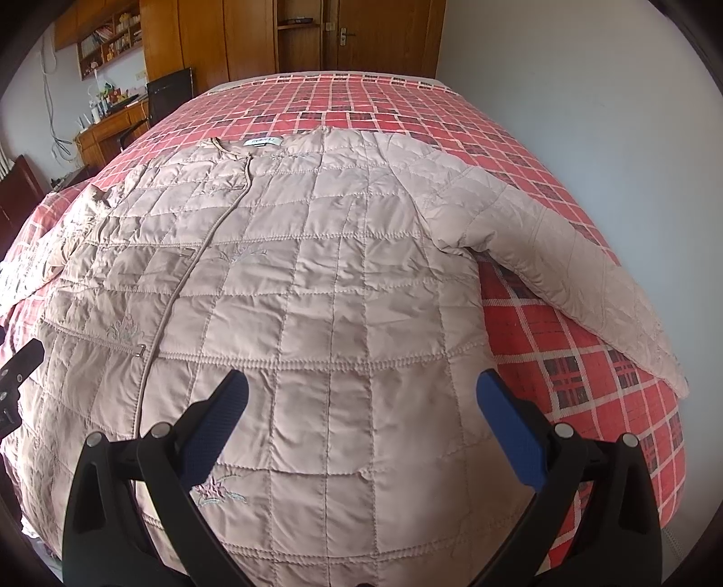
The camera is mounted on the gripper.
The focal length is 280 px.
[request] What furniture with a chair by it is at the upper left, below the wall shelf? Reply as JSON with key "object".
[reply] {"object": "desk"}
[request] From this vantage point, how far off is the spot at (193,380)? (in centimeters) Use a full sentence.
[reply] Seen from the camera, the spot at (193,380) lies at a depth of 14.3 centimeters.
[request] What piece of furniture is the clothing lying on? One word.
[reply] Bed
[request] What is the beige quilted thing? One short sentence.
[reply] It is a padded jacket with a zip down the front.
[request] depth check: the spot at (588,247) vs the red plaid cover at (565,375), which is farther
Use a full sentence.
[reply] Out of the spot at (588,247) and the red plaid cover at (565,375), the one further from the camera is the spot at (588,247).
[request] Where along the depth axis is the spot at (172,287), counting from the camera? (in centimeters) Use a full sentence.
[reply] The distance from the camera to the spot at (172,287) is 18.4 centimeters.
